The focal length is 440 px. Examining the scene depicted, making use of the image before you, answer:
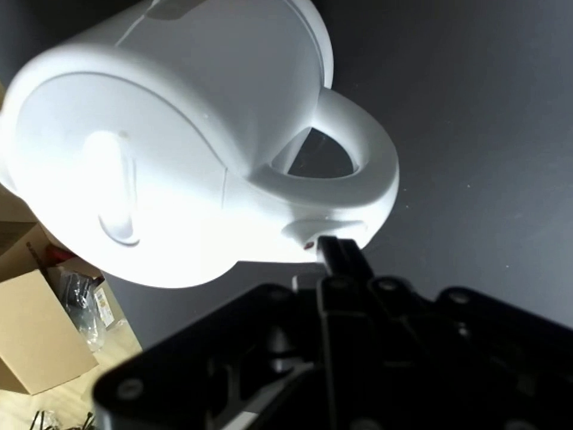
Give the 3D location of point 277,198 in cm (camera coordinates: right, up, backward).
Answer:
(-0.4, 0.7, -17.6)

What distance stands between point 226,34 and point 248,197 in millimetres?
76

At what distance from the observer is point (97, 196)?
0.628ft

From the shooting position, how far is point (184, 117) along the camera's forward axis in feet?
0.528

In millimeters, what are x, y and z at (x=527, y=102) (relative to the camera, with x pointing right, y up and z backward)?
(159, 75, -302)

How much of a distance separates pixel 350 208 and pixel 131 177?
9.2cm

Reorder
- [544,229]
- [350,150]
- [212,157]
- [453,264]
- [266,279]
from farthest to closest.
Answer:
[266,279] > [453,264] > [544,229] > [350,150] > [212,157]

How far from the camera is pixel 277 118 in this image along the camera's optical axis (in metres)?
0.204

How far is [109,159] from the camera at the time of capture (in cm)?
17.6

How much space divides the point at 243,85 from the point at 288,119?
4.3 centimetres

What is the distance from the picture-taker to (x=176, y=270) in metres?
0.215

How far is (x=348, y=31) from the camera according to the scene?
0.301 meters

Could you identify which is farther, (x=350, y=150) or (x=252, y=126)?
(x=350, y=150)

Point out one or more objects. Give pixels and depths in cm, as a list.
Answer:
- open box (28, 331): 151.6 cm
- kettle (162, 167): 17.3 cm

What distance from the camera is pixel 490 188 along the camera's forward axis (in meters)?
0.344

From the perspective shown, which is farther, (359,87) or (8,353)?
(8,353)

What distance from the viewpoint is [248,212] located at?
18.0 cm

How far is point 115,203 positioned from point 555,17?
10.71 inches
